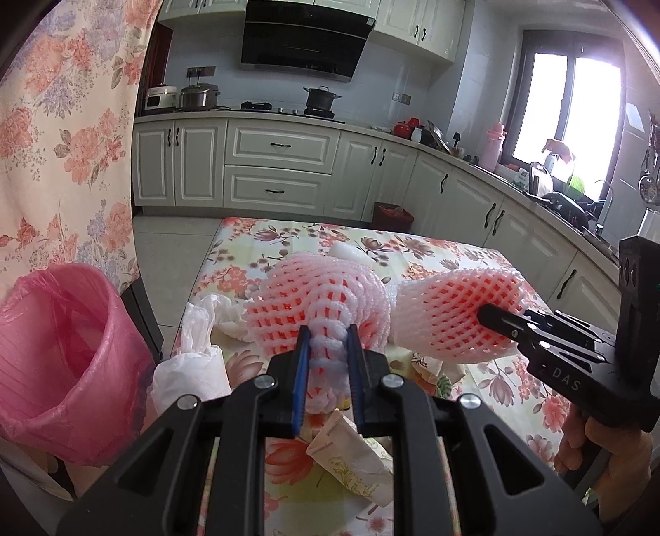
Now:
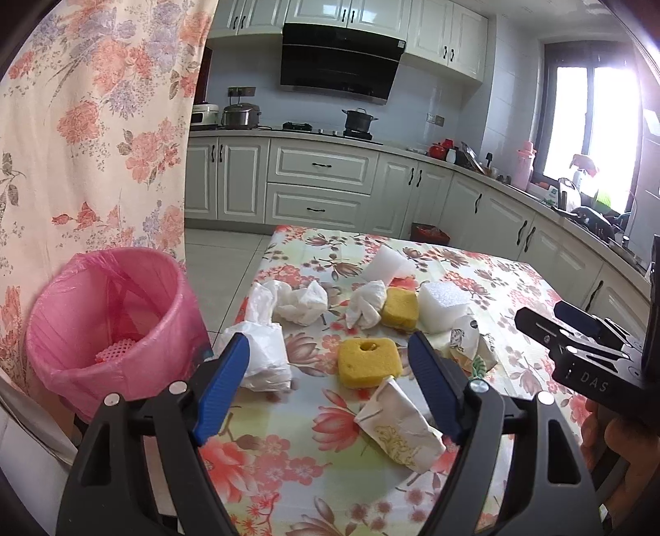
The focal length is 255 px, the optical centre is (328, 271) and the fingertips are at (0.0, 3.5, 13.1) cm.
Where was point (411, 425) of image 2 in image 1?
[366, 464]
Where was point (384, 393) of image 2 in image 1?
[334, 433]
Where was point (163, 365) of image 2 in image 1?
[106, 401]
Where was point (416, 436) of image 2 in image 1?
[372, 474]
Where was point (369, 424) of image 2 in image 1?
[322, 455]
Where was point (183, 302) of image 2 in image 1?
[116, 332]
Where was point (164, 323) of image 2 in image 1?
[97, 363]
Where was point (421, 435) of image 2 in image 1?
[377, 473]
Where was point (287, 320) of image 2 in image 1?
[231, 336]
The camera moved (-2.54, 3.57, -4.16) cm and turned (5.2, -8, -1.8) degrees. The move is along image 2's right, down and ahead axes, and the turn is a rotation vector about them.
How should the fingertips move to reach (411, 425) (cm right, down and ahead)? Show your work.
Same point in image 1: (366, 464)
Lens distortion: too large to triangulate
Depth by eye ~ 17.9 cm
Right of the camera ~ 7.0 cm
Down from the camera ~ 13.0 cm
Offset = (right, down, depth) - fingertips = (7.0, 13.0, 17.9) - (0.0, 3.5, 13.1) = (7.0, 9.5, 4.8) cm
Would closing now pinch that exact spot? no
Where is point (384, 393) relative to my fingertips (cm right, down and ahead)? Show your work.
Same point in image 1: (334, 433)
Lens distortion: too large to triangulate
Depth by eye ~ 19.8 cm
Right of the camera ~ 4.8 cm
Down from the camera ~ 10.6 cm
Offset = (right, down, depth) - fingertips = (4.8, 10.6, 19.8) - (0.0, 3.5, 13.1) = (4.8, 7.1, 6.7) cm
Would closing now pinch that exact spot? no
